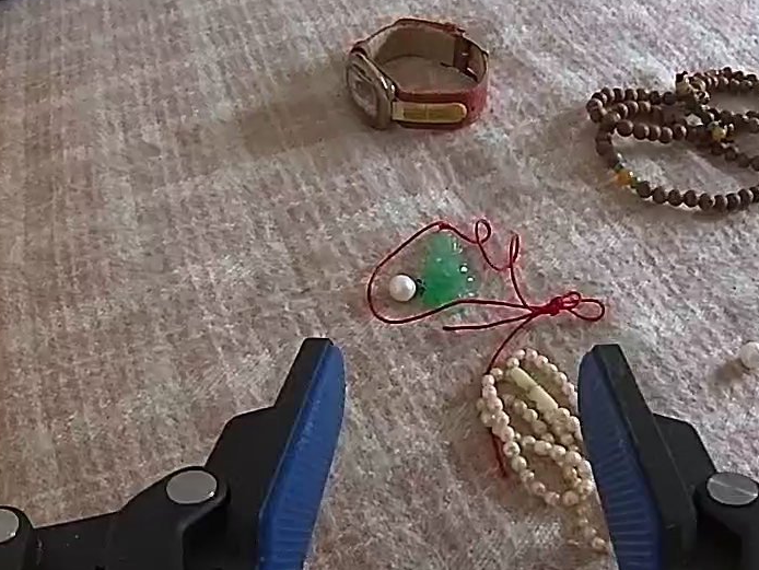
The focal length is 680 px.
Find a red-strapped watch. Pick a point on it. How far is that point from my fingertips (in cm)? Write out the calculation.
Where the fingertips would meet: pixel (453, 364), depth ≈ 13.1 cm
Red-strapped watch: pixel (442, 48), depth ≈ 29.7 cm
Ahead = object depth − fingertip depth = 29.7 − 13.1 = 16.6 cm
Right of the fingertips ≈ -0.5 cm
Down from the fingertips ≈ -9.7 cm
Straight-line distance = √(ahead² + right² + down²) = √(16.6² + (-0.5)² + (-9.7)²) = 19.2 cm
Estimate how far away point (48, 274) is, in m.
0.207
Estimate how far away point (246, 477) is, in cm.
8.1
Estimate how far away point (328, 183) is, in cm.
24.7
